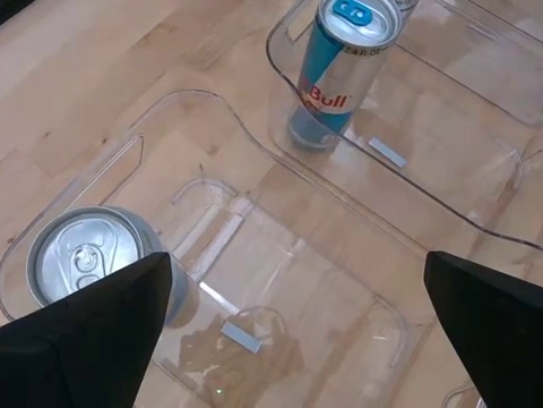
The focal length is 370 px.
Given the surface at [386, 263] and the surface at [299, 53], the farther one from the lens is the surface at [299, 53].
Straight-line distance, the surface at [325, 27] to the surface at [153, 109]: 19 cm.
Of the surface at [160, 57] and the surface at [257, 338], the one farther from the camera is the surface at [160, 57].
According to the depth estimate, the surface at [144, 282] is 9 cm from the camera.
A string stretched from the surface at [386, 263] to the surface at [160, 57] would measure 29 cm.
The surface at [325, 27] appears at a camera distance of 22 cm.
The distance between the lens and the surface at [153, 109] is 35 cm.
